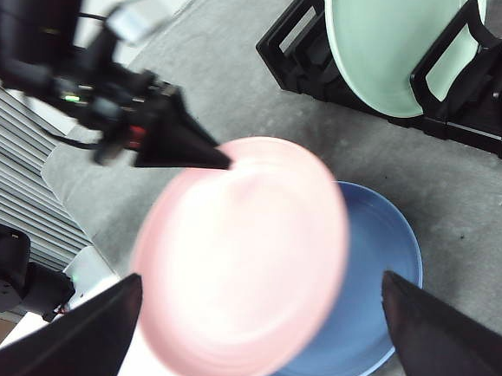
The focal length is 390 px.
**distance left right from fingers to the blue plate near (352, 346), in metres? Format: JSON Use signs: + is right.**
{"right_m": 0.07}

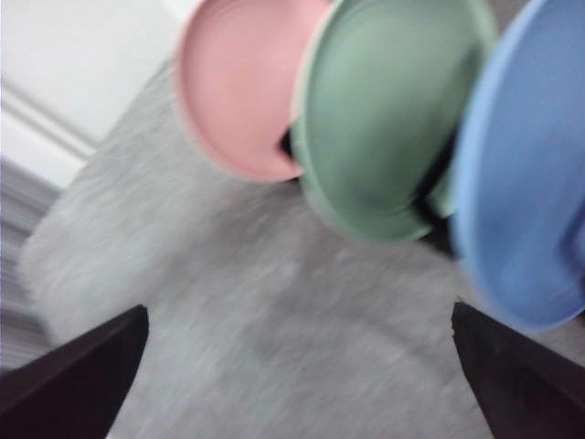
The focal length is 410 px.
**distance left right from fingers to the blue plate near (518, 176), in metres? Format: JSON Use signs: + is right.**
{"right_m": 0.12}

